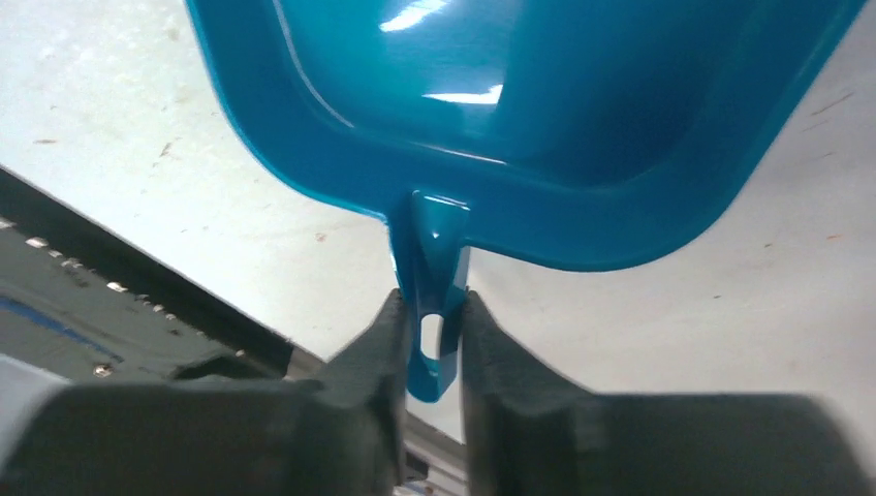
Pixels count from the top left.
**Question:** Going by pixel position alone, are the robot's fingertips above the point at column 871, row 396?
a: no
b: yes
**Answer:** b

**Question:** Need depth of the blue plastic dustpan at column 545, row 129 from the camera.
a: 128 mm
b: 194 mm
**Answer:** a

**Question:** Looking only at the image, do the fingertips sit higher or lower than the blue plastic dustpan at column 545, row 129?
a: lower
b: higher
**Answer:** a

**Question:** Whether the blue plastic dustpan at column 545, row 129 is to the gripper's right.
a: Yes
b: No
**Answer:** a

